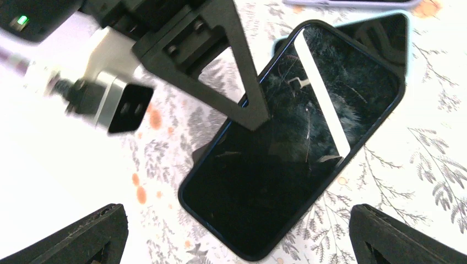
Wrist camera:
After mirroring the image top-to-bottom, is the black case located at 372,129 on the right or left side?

right

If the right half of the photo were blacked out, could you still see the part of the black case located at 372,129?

no

